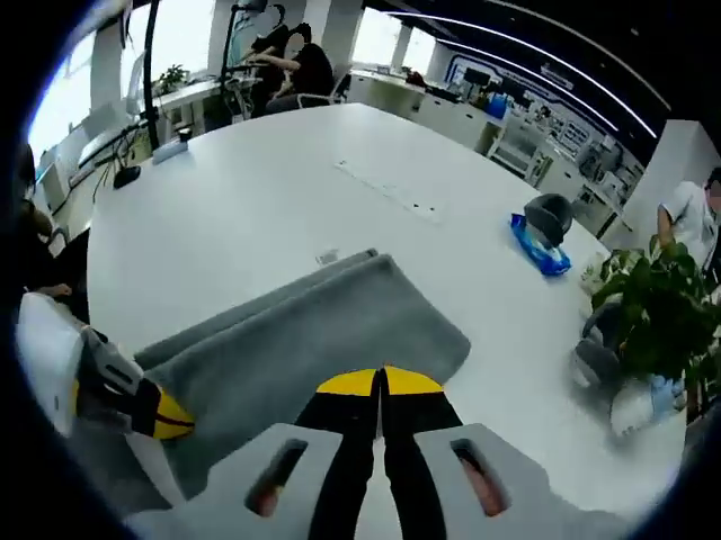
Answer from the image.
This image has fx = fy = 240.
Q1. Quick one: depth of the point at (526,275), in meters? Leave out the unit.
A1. 0.376

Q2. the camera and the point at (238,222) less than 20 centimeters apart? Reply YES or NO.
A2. NO

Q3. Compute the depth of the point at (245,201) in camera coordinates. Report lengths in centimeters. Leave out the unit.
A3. 35.6

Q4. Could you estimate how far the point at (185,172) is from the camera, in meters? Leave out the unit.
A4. 0.392

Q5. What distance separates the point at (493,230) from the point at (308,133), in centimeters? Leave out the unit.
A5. 56.1

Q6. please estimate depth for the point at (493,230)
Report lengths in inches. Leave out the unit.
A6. 17.5

